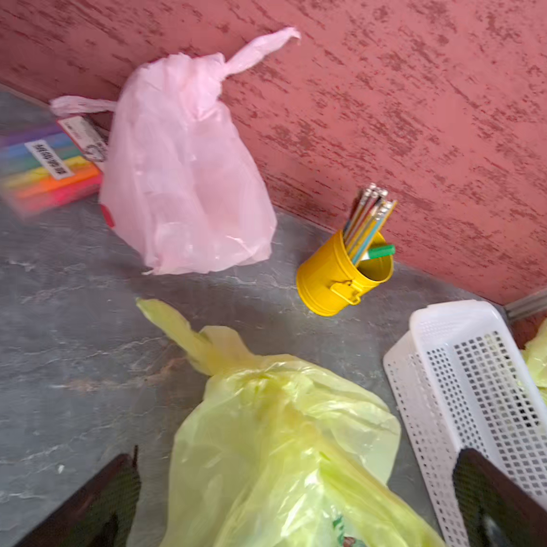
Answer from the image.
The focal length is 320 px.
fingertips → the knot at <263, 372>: 6.1 in.
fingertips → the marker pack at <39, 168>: 16.3 in.
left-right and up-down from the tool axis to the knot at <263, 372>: 1.0 in left, then 3.1 in down.
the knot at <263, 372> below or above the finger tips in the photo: Above.
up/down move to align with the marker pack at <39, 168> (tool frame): 1.4 in up.
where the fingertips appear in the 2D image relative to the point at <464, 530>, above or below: Above.
